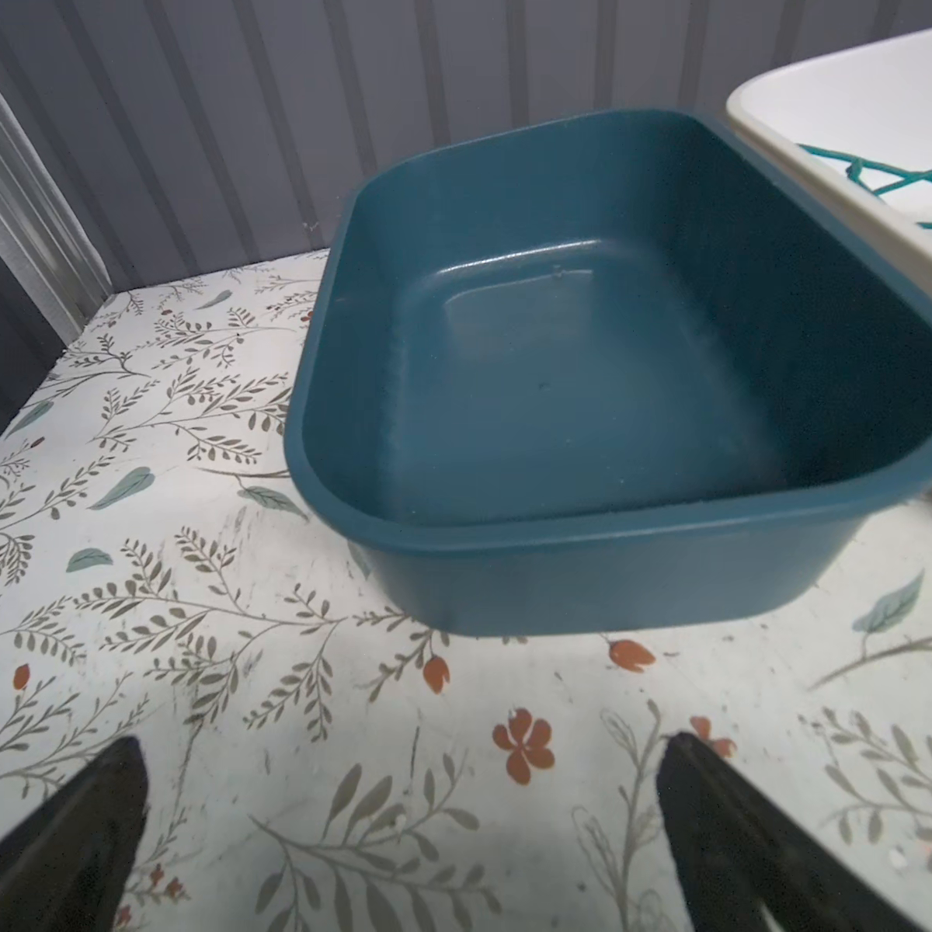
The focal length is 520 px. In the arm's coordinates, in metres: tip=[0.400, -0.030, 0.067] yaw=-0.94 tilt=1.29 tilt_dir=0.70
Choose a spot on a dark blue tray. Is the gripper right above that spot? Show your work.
Dark blue tray: at (627, 380)
Going straight down, the gripper lands at: (447, 851)
Error right in the image ≈ 0.090 m
Error up in the image ≈ 0.151 m
Image right, in the arm's axes = (cos(yaw), sin(yaw)) = (cos(-0.94), sin(-0.94)) = (0.590, -0.808)
Image up, in the arm's axes = (-sin(yaw), cos(yaw)) = (0.808, 0.590)
Move = error right × image right + error up × image up = 0.090 × (0.590, -0.808) + 0.151 × (0.808, 0.590) = (0.175, 0.016) m
Target = tip + move = (0.400, -0.030) + (0.175, 0.016) = (0.575, -0.014) m
Length of the move = √(0.175² + 0.016²) = 0.176 m
Lined up (within 0.02 m)? 0.176 ≥ 0.02, so no
